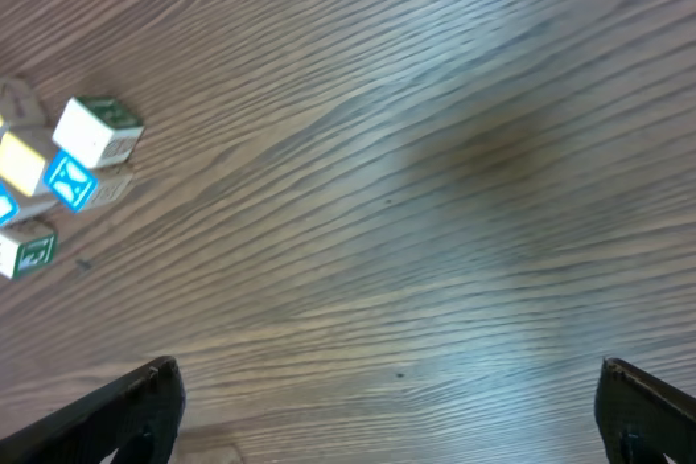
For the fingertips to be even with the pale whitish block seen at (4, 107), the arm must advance 8 in.
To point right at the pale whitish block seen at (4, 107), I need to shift 9 in left and 1 in up.
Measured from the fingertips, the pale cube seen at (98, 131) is 10 in away.
